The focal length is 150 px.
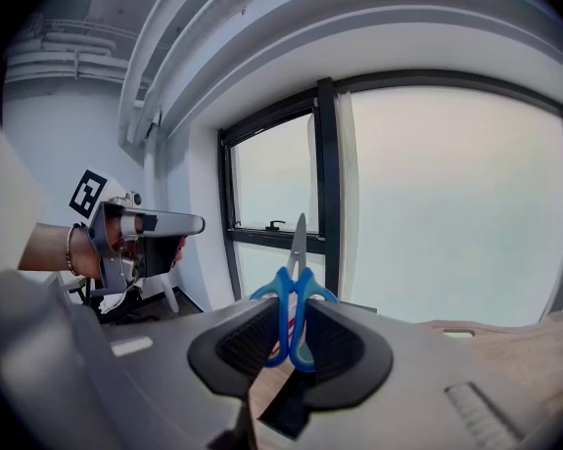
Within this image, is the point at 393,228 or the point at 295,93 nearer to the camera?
the point at 393,228

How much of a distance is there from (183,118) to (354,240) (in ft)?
5.23

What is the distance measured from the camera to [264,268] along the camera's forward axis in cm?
110.3

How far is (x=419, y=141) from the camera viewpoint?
17.93 inches

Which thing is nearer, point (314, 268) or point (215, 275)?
point (314, 268)

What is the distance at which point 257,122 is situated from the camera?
0.87 m

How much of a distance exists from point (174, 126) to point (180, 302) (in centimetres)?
197.2

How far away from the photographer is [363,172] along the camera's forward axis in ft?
2.11

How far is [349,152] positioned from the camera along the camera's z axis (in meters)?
0.66

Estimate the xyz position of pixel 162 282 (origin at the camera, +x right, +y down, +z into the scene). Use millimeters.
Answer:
(-1281, 599, 1301)

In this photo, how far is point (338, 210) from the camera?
2.132 ft

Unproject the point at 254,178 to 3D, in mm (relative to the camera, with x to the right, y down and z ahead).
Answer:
(-200, -335, 1041)

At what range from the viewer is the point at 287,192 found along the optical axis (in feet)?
2.97

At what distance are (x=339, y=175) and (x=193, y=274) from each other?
54.50 inches

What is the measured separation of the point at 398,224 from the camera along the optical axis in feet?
1.91

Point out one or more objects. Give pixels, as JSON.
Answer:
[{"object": "blue handles", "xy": [296, 304]}]

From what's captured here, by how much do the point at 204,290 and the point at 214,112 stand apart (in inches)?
52.85

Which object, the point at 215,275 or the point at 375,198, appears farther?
the point at 215,275
